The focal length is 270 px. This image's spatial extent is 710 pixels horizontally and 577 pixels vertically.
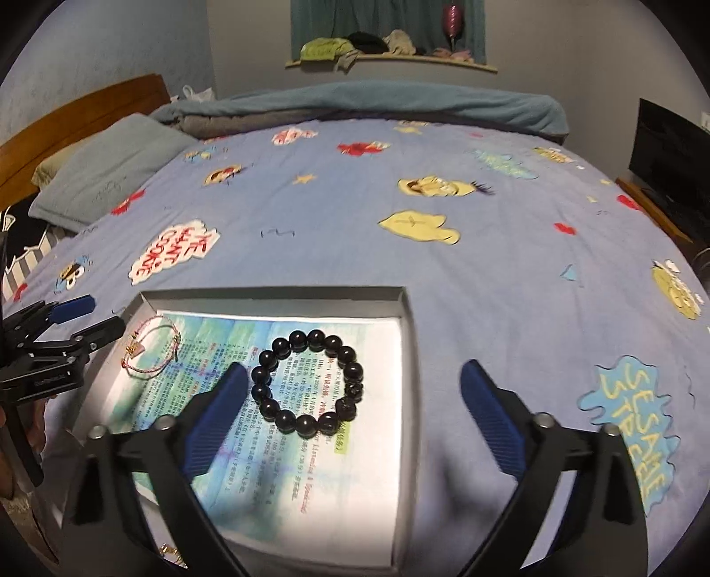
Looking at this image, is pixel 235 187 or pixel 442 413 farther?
pixel 235 187

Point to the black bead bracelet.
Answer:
[309, 382]

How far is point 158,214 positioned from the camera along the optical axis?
0.459 m

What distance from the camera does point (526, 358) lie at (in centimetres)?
17.9

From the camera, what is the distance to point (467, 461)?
135 millimetres

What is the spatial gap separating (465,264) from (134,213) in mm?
687

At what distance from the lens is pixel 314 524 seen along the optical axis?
0.115 m

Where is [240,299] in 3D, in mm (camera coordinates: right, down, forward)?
(-100, 8, 233)

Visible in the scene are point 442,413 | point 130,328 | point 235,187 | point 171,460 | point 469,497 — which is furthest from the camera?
point 235,187

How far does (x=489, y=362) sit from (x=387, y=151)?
1.774 ft

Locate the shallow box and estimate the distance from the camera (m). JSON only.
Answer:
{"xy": [411, 337], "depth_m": 0.177}

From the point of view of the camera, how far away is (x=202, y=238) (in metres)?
0.365

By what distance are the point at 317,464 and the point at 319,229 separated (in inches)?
10.64

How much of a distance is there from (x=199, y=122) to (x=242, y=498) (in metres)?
1.303

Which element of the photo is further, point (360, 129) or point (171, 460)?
point (360, 129)

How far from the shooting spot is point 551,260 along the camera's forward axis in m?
0.260

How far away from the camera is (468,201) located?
36.8 centimetres

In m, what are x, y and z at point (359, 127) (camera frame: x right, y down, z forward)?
(0.026, -0.534, 0.778)

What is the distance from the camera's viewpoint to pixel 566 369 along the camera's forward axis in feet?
0.540
